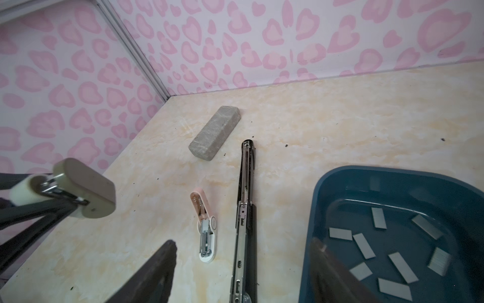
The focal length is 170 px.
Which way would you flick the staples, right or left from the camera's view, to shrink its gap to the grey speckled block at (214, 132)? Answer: left
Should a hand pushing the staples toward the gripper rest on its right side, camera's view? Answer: yes
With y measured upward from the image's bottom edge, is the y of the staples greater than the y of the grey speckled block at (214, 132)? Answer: no
